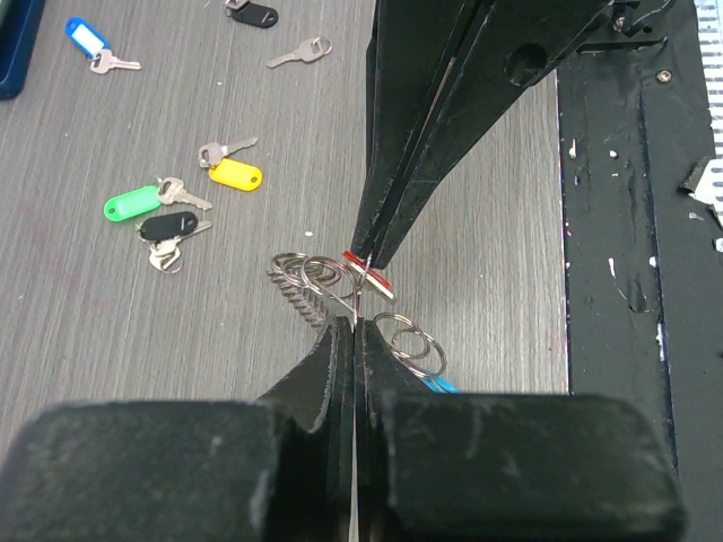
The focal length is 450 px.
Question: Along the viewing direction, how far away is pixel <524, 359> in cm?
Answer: 30.0

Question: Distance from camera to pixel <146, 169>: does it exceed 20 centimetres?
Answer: yes

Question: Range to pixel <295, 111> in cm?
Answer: 37.7

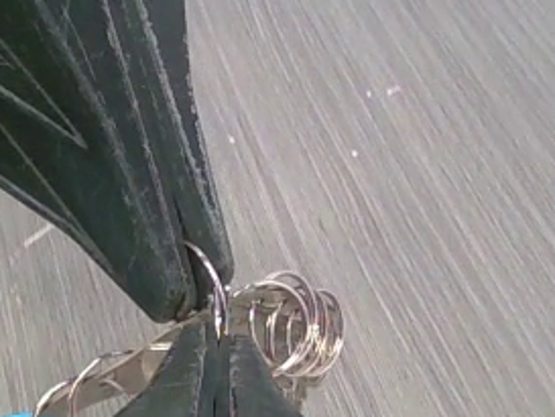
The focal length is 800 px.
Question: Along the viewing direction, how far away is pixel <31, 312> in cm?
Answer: 36.7

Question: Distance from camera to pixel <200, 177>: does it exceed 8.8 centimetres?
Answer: yes

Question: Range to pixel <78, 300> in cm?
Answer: 37.5

